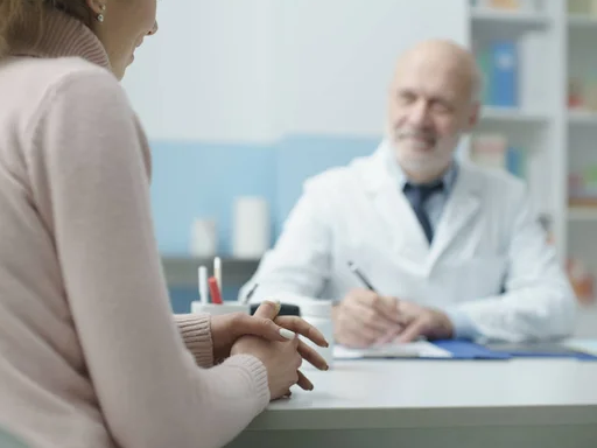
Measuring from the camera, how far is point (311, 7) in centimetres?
328

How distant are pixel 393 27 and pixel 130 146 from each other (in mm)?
2659

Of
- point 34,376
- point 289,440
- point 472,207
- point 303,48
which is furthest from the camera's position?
point 303,48

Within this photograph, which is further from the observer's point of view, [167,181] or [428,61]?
[167,181]

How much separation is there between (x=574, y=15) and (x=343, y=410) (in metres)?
3.32

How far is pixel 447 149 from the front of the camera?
2.43 metres

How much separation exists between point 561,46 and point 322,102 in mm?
1188

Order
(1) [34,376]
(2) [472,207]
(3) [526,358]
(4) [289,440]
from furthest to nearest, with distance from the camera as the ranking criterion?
1. (2) [472,207]
2. (3) [526,358]
3. (4) [289,440]
4. (1) [34,376]

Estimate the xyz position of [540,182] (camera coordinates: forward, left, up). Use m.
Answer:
(3.80, -1.09, 0.19)

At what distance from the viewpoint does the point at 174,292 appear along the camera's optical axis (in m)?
3.38

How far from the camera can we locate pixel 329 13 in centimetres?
328

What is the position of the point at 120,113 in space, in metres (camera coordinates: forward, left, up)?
(0.78, 0.17, 0.10)

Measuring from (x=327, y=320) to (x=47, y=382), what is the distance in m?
0.68

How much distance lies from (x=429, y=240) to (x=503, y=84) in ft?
5.38

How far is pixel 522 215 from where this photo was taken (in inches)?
95.4

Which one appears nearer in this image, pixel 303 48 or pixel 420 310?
pixel 420 310

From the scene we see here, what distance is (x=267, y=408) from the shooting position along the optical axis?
1.03 metres

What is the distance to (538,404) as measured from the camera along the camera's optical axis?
3.53 ft

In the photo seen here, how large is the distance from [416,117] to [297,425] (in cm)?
154

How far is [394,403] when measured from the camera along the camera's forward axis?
1.07 m

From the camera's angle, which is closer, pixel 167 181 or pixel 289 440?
pixel 289 440

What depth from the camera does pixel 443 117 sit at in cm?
245

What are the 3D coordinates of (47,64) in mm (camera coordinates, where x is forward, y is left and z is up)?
(833, 249, 158)
